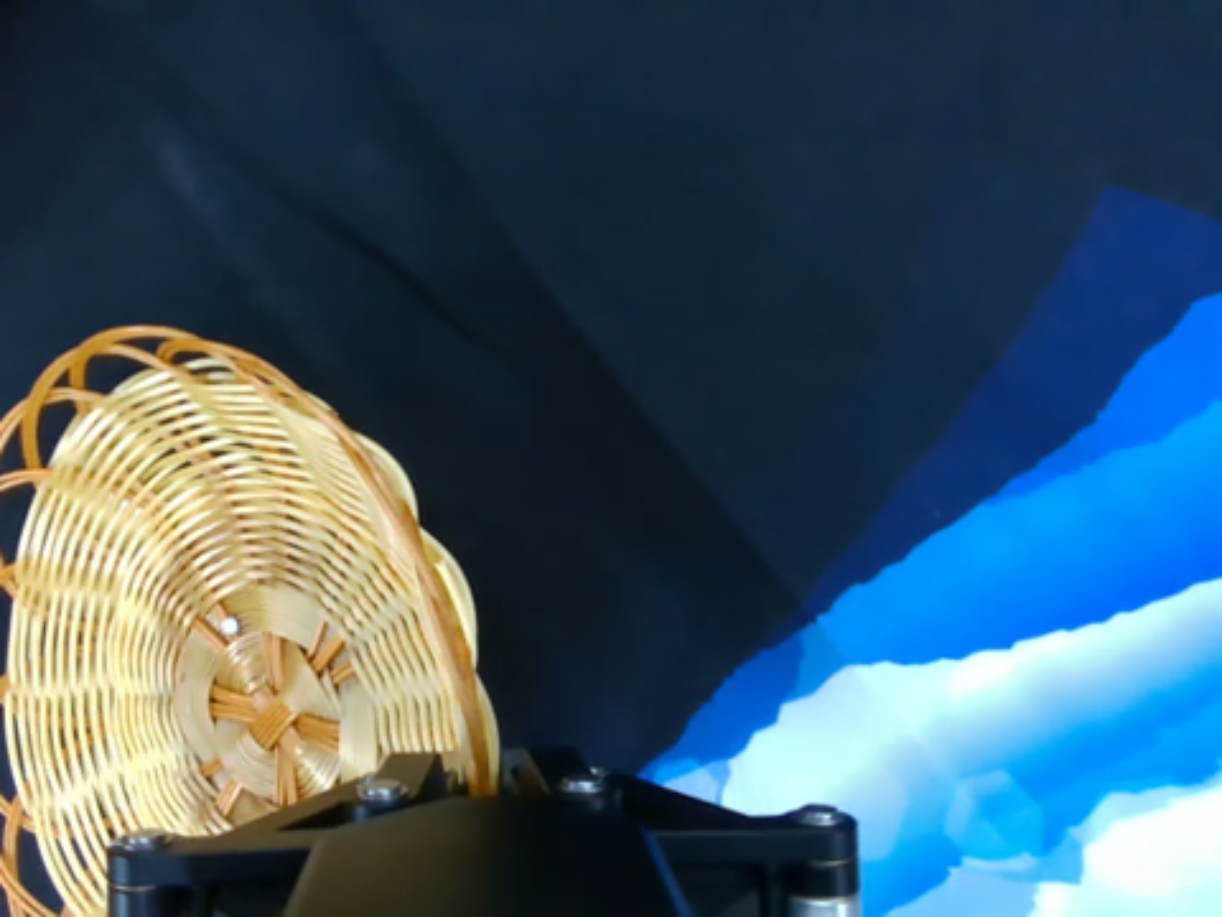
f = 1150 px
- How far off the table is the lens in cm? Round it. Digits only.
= 33
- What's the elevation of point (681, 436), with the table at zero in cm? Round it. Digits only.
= 0
